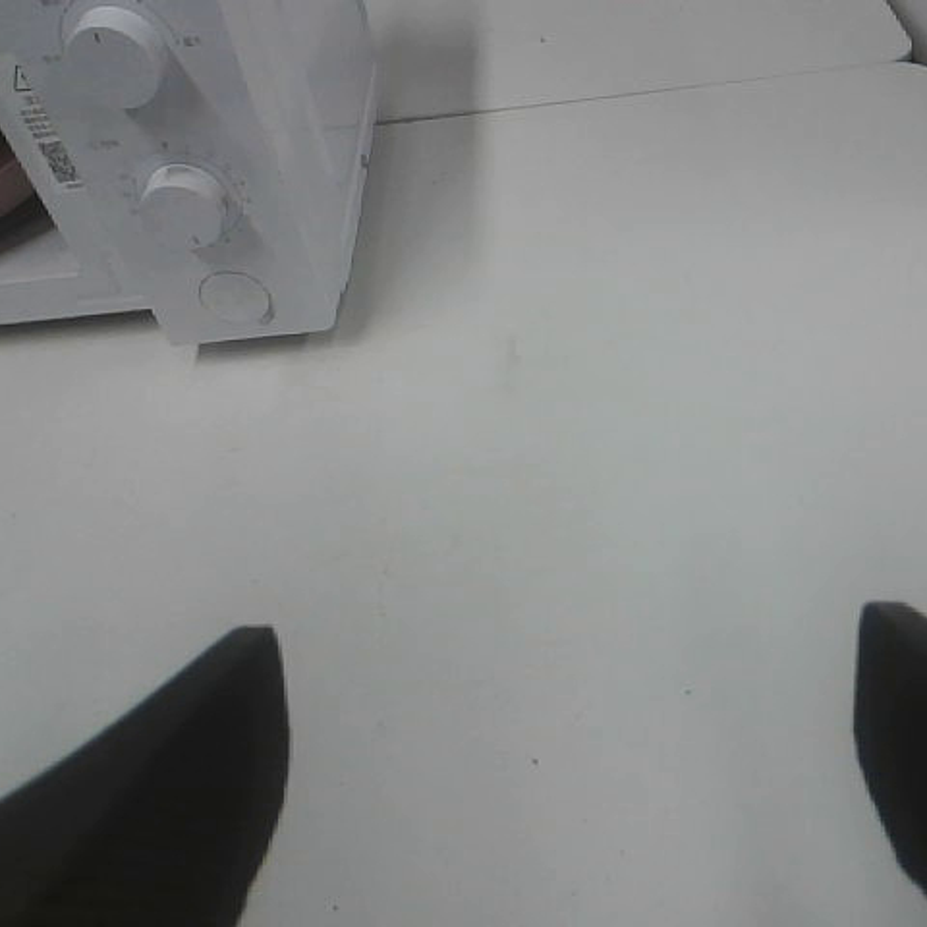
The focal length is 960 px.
1. Suppose the image is a map with north at the bottom. Is the dial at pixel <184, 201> north of the round button at pixel <116, 58>?
Options: no | yes
yes
2. Pushing the dial rightward: does that bring it nearer the image centre?
Options: no | yes
yes
3. Where would you grab the dial, its right or left side, to pull it out toward the nearest side edge of the image?
Options: left | right
left
